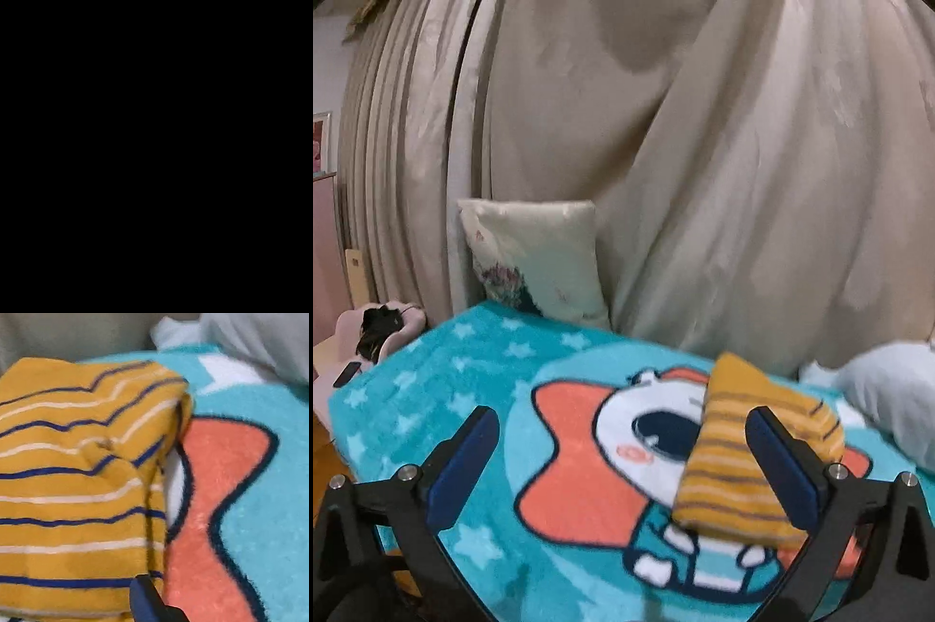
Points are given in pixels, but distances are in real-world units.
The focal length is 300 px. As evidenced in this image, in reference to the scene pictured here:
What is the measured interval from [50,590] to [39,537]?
0.04 meters

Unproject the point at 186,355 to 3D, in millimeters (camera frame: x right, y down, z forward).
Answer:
(49, -143, 362)

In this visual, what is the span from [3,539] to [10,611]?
51mm

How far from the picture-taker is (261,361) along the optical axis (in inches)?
11.92

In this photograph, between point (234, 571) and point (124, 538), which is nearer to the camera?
point (124, 538)

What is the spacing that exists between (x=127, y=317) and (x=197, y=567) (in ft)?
1.17

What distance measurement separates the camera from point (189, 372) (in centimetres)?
34.1

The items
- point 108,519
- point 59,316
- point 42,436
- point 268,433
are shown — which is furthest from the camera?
point 59,316

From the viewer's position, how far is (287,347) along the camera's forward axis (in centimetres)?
25.6

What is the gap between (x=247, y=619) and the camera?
0.17 metres

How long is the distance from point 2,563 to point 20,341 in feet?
1.24

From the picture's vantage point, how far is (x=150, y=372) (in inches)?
10.51

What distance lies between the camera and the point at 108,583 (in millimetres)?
152

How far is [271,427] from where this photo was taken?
26.7cm

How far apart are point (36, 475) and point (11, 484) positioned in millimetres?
25

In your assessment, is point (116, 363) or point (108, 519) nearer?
point (108, 519)

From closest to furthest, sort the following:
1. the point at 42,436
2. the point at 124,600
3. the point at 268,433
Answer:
the point at 124,600, the point at 42,436, the point at 268,433

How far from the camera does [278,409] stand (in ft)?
0.91

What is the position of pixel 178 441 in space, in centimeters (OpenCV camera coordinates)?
(2.3, -2.4, 27.6)

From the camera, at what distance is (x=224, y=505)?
22.8 cm

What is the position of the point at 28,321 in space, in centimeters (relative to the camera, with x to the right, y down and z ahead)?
(-17.3, -22.9, 38.1)

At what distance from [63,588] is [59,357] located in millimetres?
393

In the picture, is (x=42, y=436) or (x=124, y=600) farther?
(x=42, y=436)
